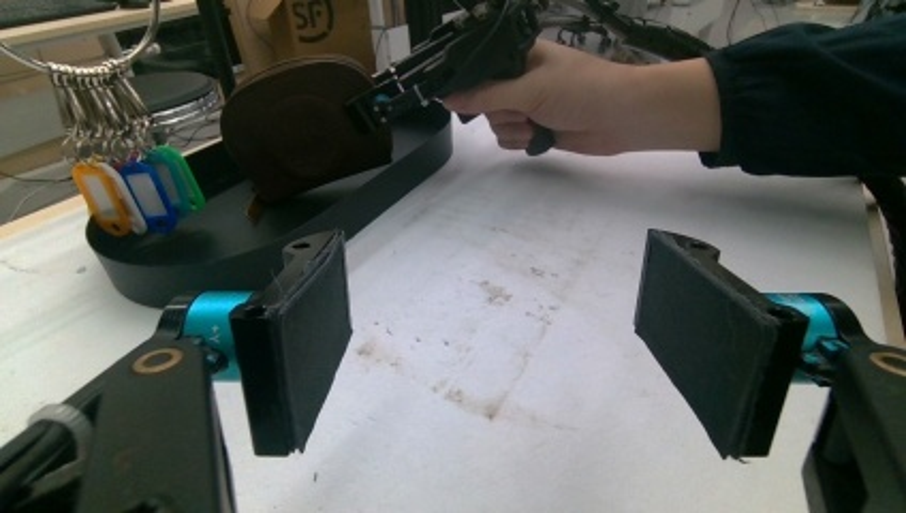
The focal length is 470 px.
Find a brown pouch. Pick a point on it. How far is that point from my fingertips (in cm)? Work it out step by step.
Where the fingertips would meet: at (492, 287), depth ≈ 11.4 cm
Brown pouch: at (293, 142), depth ≈ 30.8 cm
Forward = object depth − fingertip depth = 30.8 − 11.4 = 19.4 cm
Right of the fingertips ≈ -11.6 cm
Down from the fingertips ≈ -8.4 cm
Total distance = √(forward² + right² + down²) = √(19.4² + (-11.6)² + (-8.4)²) = 24.1 cm
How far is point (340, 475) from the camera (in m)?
0.18
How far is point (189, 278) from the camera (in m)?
0.24
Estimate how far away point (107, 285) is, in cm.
27.8
